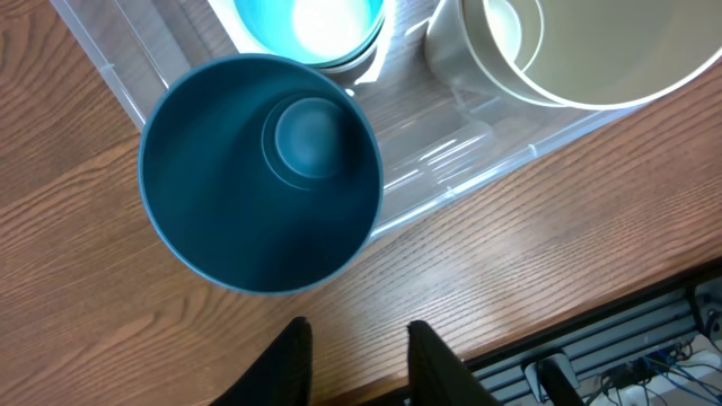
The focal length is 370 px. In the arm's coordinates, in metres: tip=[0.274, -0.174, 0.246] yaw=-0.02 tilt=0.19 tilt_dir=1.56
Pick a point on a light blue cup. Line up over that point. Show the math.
Light blue cup: at (317, 32)
Going straight down, the gripper lands at: (362, 168)
Error right in the image ~ -0.030 m
Error up in the image ~ 0.103 m
Image right, in the arm's axes = (cos(yaw), sin(yaw)) = (cos(-0.02), sin(-0.02)) = (1.000, -0.020)
Image up, in the arm's axes = (-sin(yaw), cos(yaw)) = (0.020, 1.000)
Move = error right * image right + error up * image up = -0.030 * (1.000, -0.020) + 0.103 * (0.020, 1.000) = (-0.028, 0.104) m
Goal = tip + move = (0.274, -0.174) + (-0.028, 0.104) = (0.246, -0.070) m
Distance to move = sqrt((-0.028)**2 + 0.104**2) = 0.108 m
Lined up already (within 0.02 m)? 0.108 >= 0.02, so no
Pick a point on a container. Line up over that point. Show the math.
Container: at (143, 44)
Going straight down, the gripper lands at: (362, 168)
Error right in the image ~ -0.137 m
Error up in the image ~ 0.092 m
Image right, in the arm's axes = (cos(yaw), sin(yaw)) = (cos(-0.02), sin(-0.02)) = (1.000, -0.020)
Image up, in the arm's axes = (-sin(yaw), cos(yaw)) = (0.020, 1.000)
Move = error right * image right + error up * image up = -0.137 * (1.000, -0.020) + 0.092 * (0.020, 1.000) = (-0.135, 0.095) m
Goal = tip + move = (0.274, -0.174) + (-0.135, 0.095) = (0.139, -0.079) m
Distance to move = sqrt((-0.135)**2 + 0.095**2) = 0.165 m
Lined up already (within 0.02 m)? 0.165 >= 0.02, so no
